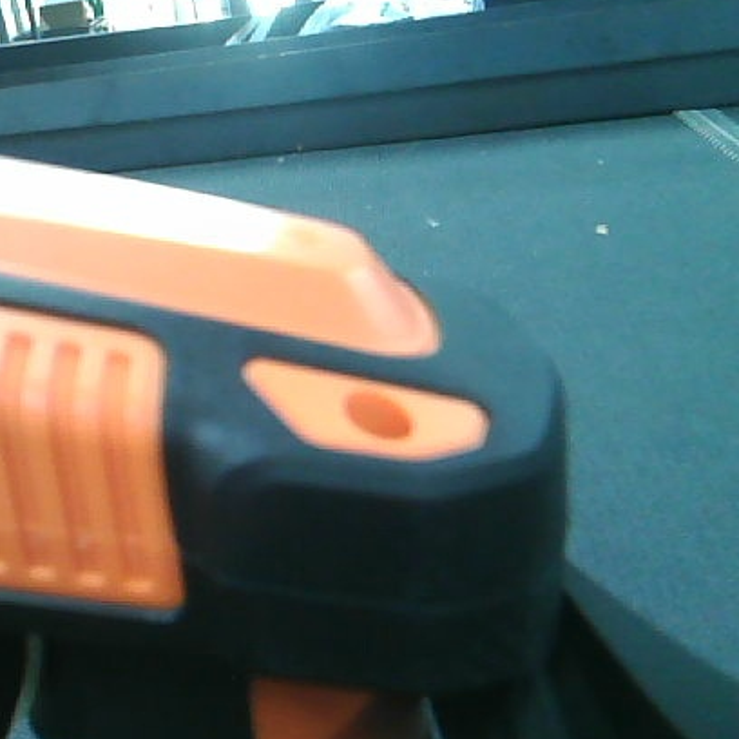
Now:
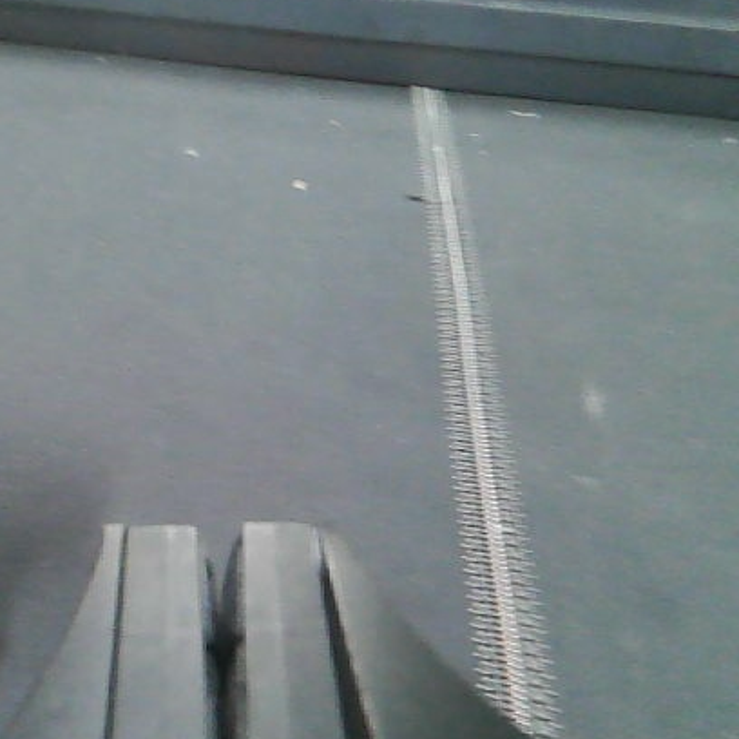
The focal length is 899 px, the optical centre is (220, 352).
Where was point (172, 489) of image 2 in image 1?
hidden
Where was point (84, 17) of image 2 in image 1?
[253, 117]
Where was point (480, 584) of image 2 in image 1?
out of view
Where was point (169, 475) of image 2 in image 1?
hidden
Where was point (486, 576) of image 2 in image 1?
out of view
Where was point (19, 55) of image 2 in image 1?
[185, 173]
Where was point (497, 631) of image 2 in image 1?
out of view
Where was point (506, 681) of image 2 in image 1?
out of view
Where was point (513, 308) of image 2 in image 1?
out of view
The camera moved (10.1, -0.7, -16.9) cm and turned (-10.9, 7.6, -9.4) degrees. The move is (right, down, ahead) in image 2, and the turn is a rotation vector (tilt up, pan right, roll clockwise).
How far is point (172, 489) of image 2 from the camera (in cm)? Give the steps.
Same point in image 1: hidden, so can't triangulate
Estimated depth ≈ 43.6 cm
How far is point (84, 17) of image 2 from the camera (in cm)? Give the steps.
Same point in image 1: (253, 117)
Lens distortion: small
With the camera's turn undone = (253, 117) rotated by (10.9, -7.6, 9.4) degrees = (187, -78)
Parallax in x = 187 - 84 = 103 px
Pixels from centre = 187 - 220 = -33 px
Depth = (focal length · move right - pixels from centre · move ahead) / parallax = (899 · 10.1 - (-33) · (-16.9)) / 103 = (9079.9 - 557.7) / 103 = 8522.2 / 103 = 82.7 cm
